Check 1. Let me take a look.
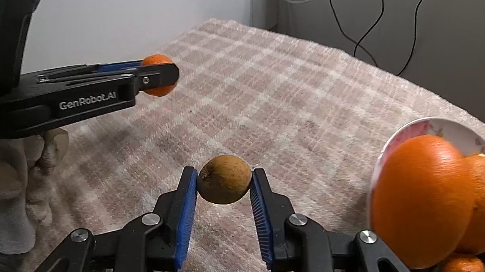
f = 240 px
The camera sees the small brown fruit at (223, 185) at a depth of 0.107m.
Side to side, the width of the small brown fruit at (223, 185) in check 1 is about 0.025m.
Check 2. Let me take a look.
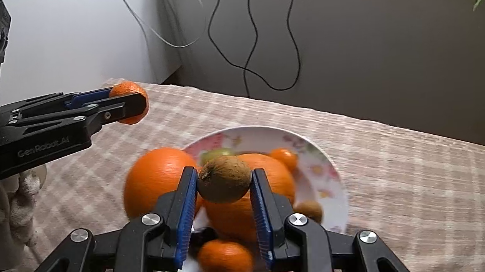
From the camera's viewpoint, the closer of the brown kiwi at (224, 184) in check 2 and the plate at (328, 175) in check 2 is the brown kiwi.
